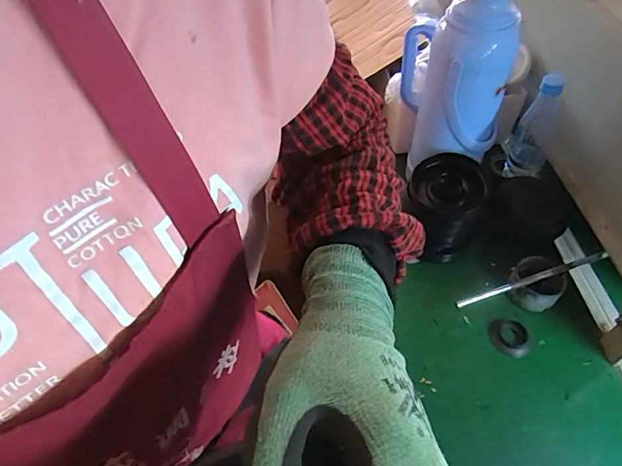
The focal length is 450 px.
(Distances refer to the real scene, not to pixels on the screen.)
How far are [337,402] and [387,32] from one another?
0.803 metres

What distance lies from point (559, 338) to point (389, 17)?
2.116ft

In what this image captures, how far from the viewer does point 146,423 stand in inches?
10.53

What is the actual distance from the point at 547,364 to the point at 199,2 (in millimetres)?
655

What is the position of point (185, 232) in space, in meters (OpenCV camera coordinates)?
(-0.066, -0.001, 0.240)

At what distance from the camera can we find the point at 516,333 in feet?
2.150

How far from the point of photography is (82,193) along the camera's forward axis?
0.201 meters

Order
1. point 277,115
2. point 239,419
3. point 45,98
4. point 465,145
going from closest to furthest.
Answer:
point 45,98
point 277,115
point 239,419
point 465,145

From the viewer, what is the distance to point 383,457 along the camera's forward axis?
191 millimetres

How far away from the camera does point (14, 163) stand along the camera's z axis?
17.6cm

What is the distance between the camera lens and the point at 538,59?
74.9 cm

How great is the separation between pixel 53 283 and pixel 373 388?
6.00 inches

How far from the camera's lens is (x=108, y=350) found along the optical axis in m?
0.223

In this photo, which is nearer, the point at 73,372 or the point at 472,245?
the point at 73,372

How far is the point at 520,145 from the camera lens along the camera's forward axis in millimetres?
761

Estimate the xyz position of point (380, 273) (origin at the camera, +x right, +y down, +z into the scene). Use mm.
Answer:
(44, 26, 280)

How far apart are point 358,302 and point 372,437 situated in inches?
3.02

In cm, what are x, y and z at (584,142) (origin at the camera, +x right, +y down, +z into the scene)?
(42.2, -13.9, 67.3)

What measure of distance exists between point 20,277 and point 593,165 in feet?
2.430

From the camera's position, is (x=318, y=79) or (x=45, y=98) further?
(x=318, y=79)

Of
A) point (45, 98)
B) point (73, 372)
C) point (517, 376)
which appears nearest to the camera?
point (45, 98)

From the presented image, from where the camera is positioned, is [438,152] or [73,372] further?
[438,152]

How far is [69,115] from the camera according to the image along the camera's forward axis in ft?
0.612
